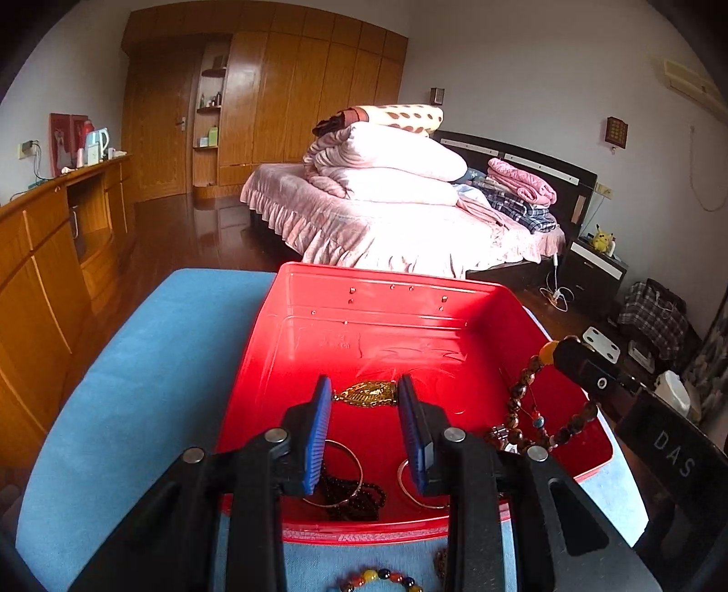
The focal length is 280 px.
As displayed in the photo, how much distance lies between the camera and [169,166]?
2.507 metres

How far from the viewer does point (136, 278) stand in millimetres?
1253

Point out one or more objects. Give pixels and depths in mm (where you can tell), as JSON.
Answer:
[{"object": "wooden sideboard", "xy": [41, 254]}, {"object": "blue table", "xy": [126, 365], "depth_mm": 198}, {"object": "red tin box", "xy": [319, 295], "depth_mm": 289}, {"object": "bed", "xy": [387, 219], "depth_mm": 898}, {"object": "multicoloured bead bracelet", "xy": [373, 574]}, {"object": "gold leaf-shaped ornament", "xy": [366, 392], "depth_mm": 123}]

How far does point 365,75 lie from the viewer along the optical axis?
265.8 cm

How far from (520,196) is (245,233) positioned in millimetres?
1962

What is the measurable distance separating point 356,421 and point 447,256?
0.955 metres

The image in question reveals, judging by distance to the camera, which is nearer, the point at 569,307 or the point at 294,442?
the point at 294,442

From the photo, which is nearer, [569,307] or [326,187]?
[326,187]

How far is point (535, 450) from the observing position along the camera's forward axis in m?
0.062

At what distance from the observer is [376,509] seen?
147 mm

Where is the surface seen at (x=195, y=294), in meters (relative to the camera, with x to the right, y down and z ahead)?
(-0.215, -0.020, 0.311)

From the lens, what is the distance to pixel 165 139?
90.05 inches

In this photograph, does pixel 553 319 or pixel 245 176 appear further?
pixel 245 176

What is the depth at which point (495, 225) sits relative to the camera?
1.235 m

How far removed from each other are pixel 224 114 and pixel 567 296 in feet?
12.052

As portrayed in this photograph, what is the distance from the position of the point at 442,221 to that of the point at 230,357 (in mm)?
994

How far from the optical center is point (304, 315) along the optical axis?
0.300 m

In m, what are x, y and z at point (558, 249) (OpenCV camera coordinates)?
(1.451, -0.458, 1.693)
